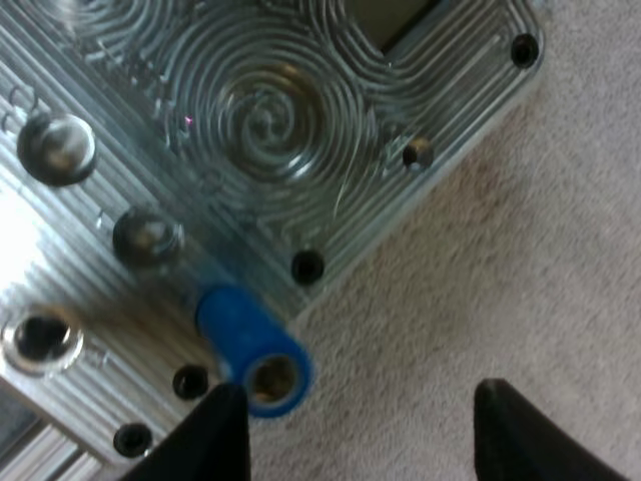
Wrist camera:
Which one is less deep in the scene, pixel (264,261) or pixel (434,438)? Pretty sure it's pixel (264,261).
Give me the range from the camera to pixel (261,417). Give it in inches. The depth is 5.2 inches.
Determine whether pixel (181,402) is positioned at a distance of less than 10 inches from the camera. yes
Give me the depth of pixel (99,427). Give it in inches. I'd say 6.6 inches.
what is distance between pixel (261,417) and pixel (181,402)
Give it in inches. Around 2.0 inches, point to point.
Camera-to-pixel (220,138) range? Give it in inches. Depth: 6.5 inches.
I'm checking: pixel (218,111) further than 3 inches from the camera? yes
